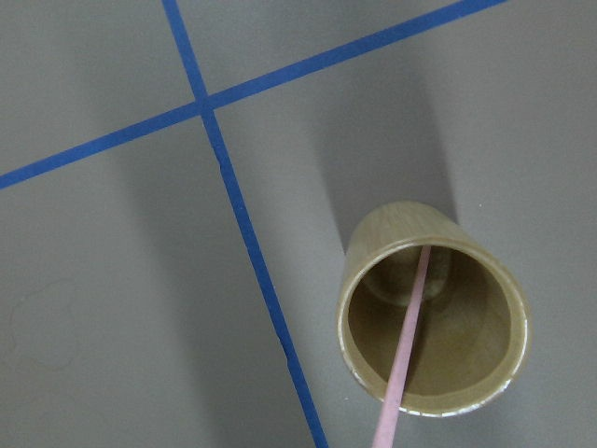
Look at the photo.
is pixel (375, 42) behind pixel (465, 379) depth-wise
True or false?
True.

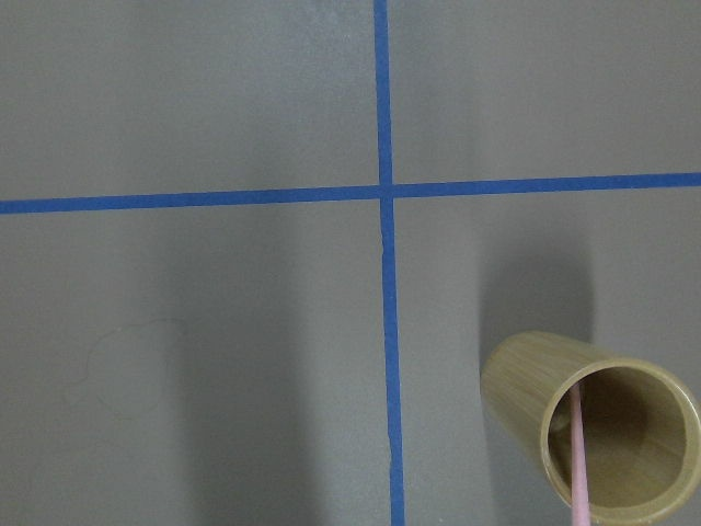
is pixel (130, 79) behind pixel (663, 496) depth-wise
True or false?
True.

